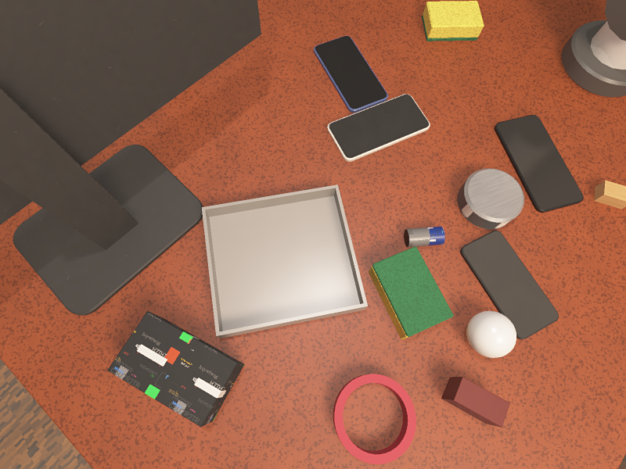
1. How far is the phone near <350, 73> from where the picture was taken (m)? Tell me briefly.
The camera depth at the phone near <350, 73> is 0.651 m.
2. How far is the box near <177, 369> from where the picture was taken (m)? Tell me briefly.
The camera depth at the box near <177, 369> is 0.434 m.
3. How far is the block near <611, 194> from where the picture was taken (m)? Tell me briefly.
The camera depth at the block near <611, 194> is 0.573 m.
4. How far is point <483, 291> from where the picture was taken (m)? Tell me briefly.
The camera depth at point <483, 291> is 0.538 m.
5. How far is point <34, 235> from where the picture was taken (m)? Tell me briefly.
The camera depth at point <34, 235> is 0.537 m.
